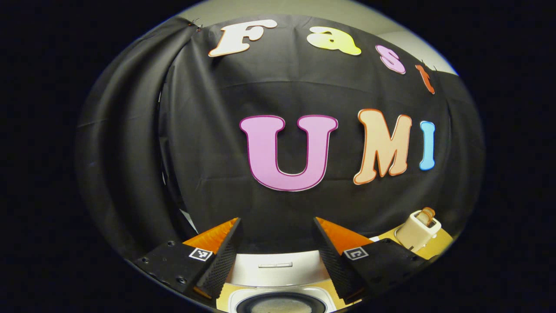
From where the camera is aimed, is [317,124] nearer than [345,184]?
Yes

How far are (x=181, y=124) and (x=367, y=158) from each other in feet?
1.999

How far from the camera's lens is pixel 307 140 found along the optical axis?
403 mm

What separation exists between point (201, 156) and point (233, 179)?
133 millimetres

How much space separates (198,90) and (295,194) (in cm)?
52.8

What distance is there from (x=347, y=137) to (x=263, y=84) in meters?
0.324

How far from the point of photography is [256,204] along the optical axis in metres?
0.461

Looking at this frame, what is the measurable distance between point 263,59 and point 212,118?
28.6 cm

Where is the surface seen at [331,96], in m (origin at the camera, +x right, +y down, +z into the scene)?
(0.167, -0.218, 0.362)

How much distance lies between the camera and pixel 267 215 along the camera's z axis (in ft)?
1.550

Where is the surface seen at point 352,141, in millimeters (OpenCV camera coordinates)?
(240, -63, 389)

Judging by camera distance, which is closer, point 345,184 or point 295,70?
point 295,70

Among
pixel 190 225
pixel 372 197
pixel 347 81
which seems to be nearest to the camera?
pixel 347 81

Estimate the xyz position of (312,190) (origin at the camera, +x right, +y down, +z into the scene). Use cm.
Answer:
(11.9, 12.4, 45.1)

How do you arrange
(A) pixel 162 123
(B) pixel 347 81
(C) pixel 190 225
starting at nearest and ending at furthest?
(A) pixel 162 123, (B) pixel 347 81, (C) pixel 190 225

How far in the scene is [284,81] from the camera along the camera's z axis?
1.198 feet

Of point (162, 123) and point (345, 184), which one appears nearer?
point (162, 123)

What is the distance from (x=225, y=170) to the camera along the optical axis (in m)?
0.418

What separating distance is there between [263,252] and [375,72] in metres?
0.981

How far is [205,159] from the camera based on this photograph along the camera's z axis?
0.392 meters

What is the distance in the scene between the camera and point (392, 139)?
0.379 meters

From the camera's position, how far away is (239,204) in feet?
1.447

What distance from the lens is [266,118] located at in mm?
401
